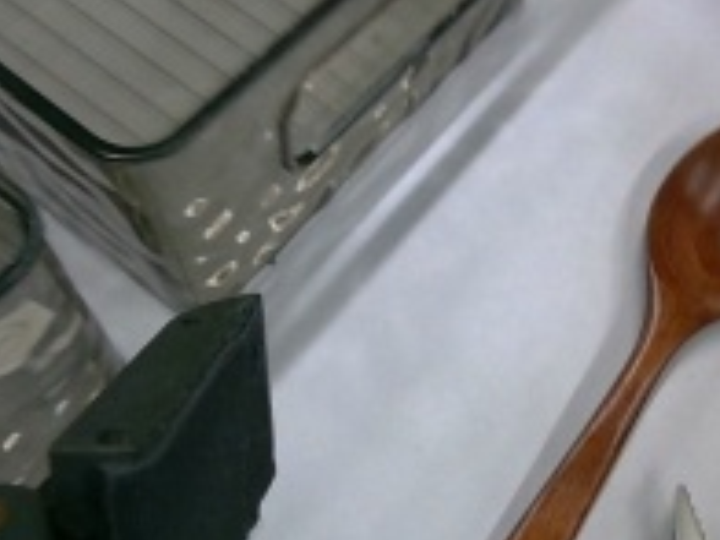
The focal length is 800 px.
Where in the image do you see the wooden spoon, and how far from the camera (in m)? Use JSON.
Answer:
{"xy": [637, 383], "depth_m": 0.193}

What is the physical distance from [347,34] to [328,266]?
0.069m

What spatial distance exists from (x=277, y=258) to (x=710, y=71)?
150 mm

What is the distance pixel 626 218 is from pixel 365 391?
9.0 centimetres

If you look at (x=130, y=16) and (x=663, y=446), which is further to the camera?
(x=130, y=16)

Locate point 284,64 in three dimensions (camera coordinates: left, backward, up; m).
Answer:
(0.013, -0.148, 0.037)

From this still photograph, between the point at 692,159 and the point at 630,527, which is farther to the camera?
the point at 692,159

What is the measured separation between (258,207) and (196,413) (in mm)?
107

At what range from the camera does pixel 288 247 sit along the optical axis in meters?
0.215

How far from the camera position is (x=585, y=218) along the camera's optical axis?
0.221 m

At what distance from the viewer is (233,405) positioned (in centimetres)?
8.6

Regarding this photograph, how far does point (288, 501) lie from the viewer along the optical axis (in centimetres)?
18.8

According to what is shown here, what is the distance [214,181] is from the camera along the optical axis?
0.156m

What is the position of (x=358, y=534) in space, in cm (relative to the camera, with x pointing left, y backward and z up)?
(0.0, -18.5, -6.1)

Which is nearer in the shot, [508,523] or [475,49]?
[508,523]

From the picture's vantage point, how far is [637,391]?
7.59 inches

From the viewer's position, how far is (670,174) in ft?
0.704

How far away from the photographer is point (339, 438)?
0.637ft
